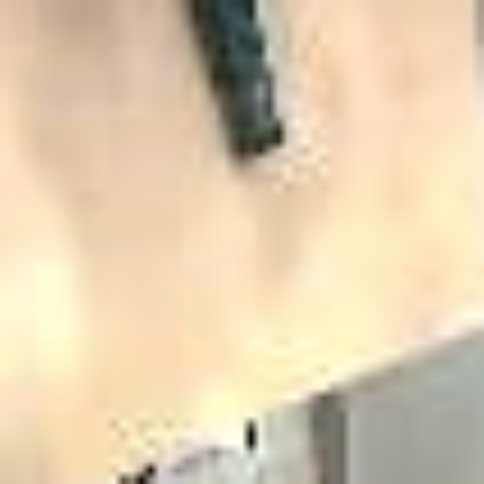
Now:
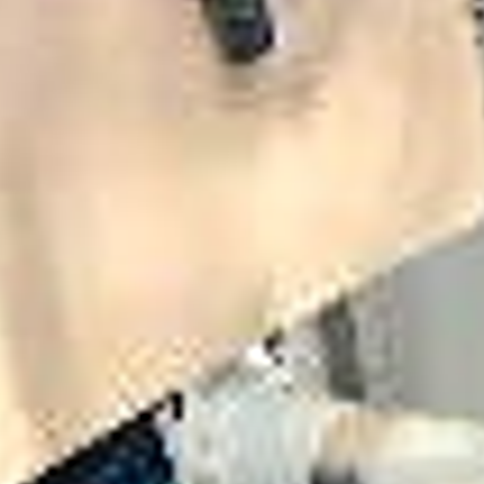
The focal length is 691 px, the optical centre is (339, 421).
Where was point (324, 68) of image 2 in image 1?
[328, 172]
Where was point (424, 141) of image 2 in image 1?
[423, 252]
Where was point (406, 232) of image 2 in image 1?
[396, 337]
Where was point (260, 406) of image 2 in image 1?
out of view
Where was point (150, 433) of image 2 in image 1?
out of view
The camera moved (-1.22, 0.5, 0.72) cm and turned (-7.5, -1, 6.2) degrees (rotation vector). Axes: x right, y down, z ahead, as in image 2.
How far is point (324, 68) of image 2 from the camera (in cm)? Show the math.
Same point in image 1: (328, 172)
Lens distortion: too large to triangulate
Estimated depth: about 49.5 cm
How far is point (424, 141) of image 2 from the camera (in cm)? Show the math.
Same point in image 1: (423, 252)
Lens distortion: too large to triangulate
Estimated depth: about 61.7 cm
